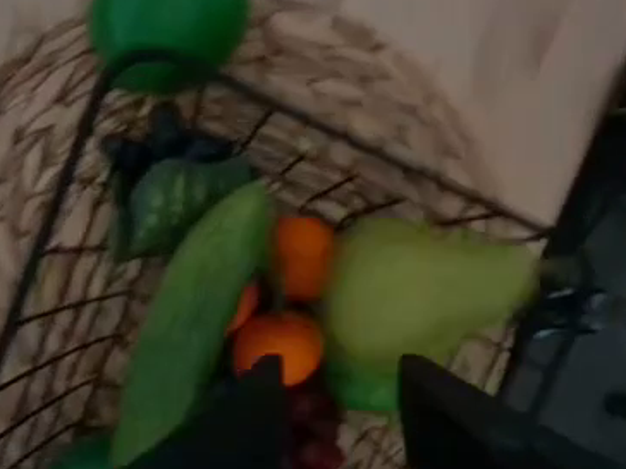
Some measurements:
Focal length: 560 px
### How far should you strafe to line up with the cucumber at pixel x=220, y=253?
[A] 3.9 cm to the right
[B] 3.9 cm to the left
[B]

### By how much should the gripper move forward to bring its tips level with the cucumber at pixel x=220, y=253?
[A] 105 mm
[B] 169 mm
[A]

